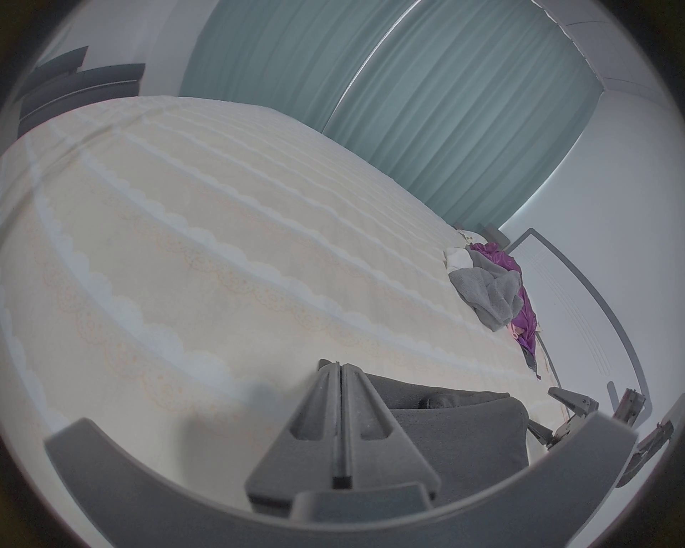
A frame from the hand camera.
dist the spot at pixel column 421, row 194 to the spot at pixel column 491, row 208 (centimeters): 68.0
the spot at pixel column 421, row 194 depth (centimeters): 134.9
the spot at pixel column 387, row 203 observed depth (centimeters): 48.8
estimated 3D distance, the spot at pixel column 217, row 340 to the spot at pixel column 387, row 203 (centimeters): 50.4
